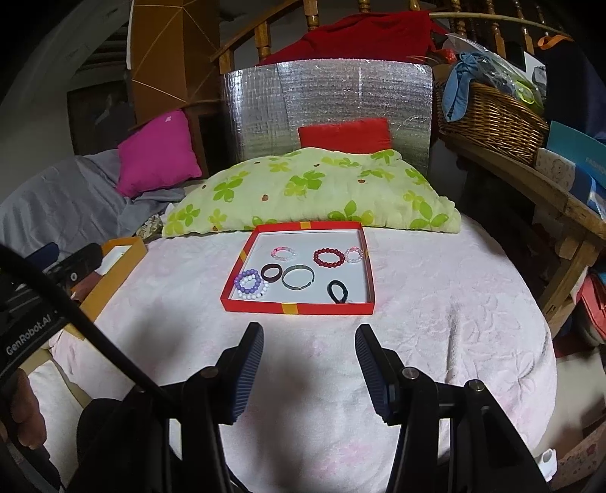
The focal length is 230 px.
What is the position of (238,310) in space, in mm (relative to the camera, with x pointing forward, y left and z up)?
(402, 124, -78)

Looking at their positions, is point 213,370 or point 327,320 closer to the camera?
point 213,370

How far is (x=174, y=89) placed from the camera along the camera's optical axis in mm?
708

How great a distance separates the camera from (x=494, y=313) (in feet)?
1.122

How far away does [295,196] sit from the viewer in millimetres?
586

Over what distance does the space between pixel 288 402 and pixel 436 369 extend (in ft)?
0.712

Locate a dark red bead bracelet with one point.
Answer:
[328,257]

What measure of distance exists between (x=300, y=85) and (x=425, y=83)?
571 millimetres

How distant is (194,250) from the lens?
0.583 m

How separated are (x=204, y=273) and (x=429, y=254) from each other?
20.76 inches

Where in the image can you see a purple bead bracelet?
[247, 281]

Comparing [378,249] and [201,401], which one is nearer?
[201,401]

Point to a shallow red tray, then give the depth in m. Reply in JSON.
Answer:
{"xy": [264, 305], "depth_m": 0.383}

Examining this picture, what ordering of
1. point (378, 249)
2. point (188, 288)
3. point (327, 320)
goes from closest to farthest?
point (327, 320), point (188, 288), point (378, 249)

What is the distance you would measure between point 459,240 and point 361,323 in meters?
0.408

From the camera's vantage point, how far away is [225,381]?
7.4 centimetres

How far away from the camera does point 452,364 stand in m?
0.279

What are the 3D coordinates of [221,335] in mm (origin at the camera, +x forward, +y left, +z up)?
(366, 145, -115)

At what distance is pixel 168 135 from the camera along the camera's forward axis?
2.410ft

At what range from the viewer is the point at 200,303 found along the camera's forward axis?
427 mm

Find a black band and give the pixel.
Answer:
(336, 291)

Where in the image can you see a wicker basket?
(492, 117)

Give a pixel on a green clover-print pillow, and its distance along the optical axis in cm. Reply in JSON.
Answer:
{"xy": [311, 189], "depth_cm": 58.9}
